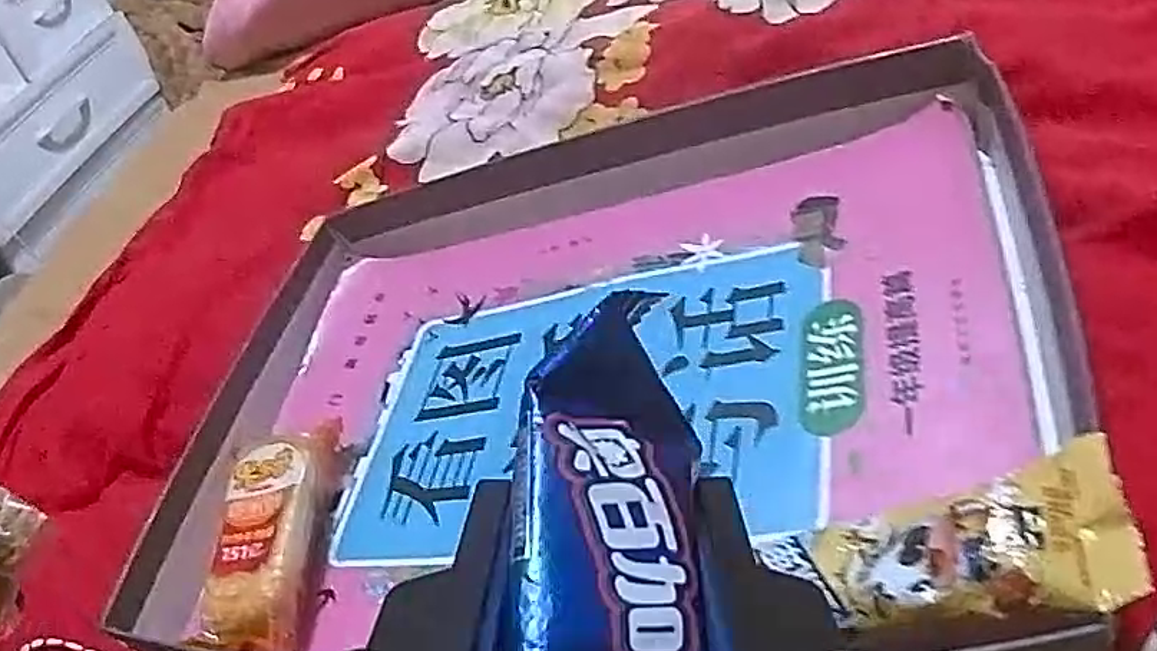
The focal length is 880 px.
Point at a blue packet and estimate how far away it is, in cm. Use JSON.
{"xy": [605, 617], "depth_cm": 8.9}
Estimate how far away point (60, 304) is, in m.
0.606
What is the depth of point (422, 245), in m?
0.396
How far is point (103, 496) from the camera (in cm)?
37.2
